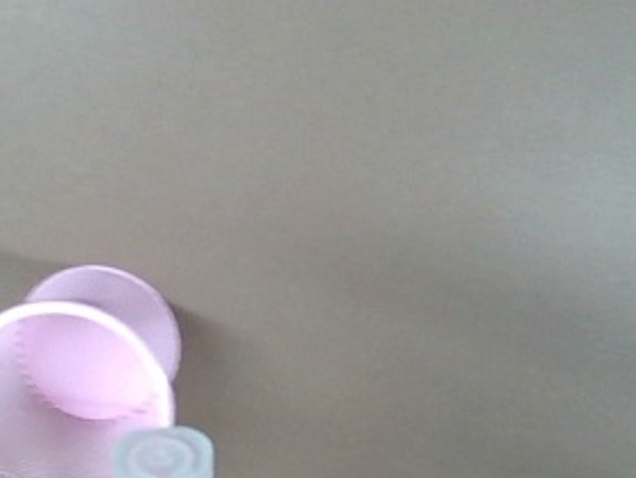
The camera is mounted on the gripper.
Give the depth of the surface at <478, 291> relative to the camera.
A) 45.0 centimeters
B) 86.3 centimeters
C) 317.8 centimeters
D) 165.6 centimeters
A) 45.0 centimeters
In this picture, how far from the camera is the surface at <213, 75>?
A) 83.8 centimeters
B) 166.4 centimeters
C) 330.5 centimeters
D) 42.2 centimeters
D) 42.2 centimeters
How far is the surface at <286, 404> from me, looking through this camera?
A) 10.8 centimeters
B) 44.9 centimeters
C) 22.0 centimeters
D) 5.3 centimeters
B) 44.9 centimeters
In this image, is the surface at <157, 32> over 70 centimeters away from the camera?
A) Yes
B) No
B) No
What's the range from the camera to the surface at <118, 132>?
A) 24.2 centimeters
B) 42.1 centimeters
B) 42.1 centimeters
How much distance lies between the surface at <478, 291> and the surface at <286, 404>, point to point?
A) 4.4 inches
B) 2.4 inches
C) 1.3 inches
A) 4.4 inches
